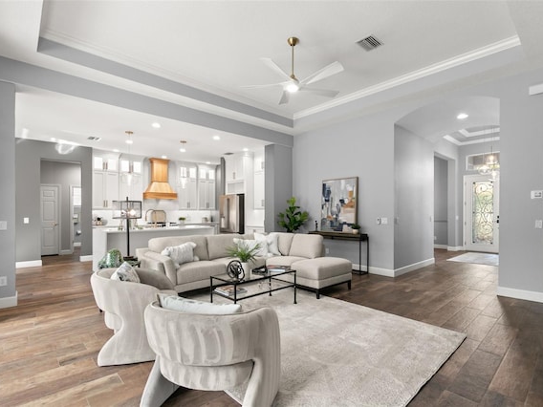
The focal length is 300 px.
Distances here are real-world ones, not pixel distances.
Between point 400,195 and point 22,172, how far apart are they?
338 inches

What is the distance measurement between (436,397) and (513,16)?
12.1 feet

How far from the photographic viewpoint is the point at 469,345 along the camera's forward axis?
284 centimetres

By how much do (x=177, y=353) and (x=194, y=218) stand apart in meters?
9.43

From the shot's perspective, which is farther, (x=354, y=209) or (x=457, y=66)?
(x=354, y=209)

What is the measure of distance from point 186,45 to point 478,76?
4.22m

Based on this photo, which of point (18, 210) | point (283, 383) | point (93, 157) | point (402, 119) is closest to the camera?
point (283, 383)

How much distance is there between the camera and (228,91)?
5610 millimetres

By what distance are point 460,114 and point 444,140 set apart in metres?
3.38

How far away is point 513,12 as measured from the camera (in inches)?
120

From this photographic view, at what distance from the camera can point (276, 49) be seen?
4.20 metres

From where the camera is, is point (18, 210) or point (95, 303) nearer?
point (95, 303)

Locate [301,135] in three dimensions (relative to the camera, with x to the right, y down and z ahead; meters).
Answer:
(0.75, -1.71, 7.54)

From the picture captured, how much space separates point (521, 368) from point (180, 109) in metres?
5.66

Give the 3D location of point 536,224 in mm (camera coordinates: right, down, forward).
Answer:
(3689, 298, 4203)

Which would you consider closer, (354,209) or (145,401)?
(145,401)

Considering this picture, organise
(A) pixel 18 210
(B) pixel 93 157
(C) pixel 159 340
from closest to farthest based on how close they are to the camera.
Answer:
(C) pixel 159 340 → (A) pixel 18 210 → (B) pixel 93 157

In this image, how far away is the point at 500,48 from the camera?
411 centimetres

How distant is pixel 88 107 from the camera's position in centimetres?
479

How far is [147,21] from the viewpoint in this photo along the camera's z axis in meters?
3.56

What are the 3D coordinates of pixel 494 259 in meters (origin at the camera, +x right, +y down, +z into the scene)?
(5.58, 1.40, 7.56)

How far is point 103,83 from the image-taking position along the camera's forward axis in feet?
15.0

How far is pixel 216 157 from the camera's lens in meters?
9.65
